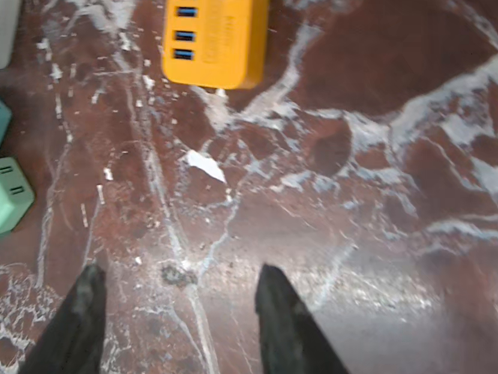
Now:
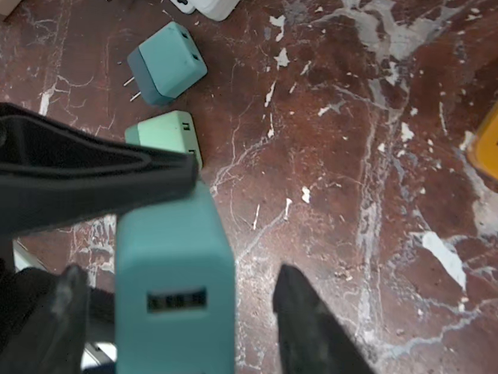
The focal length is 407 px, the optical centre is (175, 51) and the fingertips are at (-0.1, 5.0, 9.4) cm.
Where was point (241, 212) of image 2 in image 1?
[74, 218]
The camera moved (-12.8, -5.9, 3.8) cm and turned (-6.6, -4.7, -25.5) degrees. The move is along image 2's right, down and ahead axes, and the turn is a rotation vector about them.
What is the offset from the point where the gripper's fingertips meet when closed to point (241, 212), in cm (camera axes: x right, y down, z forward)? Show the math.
Same point in image 1: (74, 218)
Lens distortion: small
Corrected for the turn = (74, 218) rotated by (6.6, 4.7, 25.5) degrees = (62, 115)
Parallax in x = 62 - 241 = -179 px
Pixels from centre = 62 - 175 = -113 px
Depth = (focal length × move right - pixels from centre × move ahead) / parallax = (407 × (-12.8) - (-113) × 3.8) / (-179) = (-5209.6 - (-429.4)) / (-179) = -4780.2 / (-179) = 26.7 cm
Right of the camera ≈ 4.4 cm
Down from the camera ≈ 9.9 cm
Offset = (right, down, depth) - fingertips = (4.4, 9.9, 26.7) - (-0.1, 5.0, 9.4) = (4.5, 4.9, 17.3) cm
If I closed now, would that point be between the fingertips? no
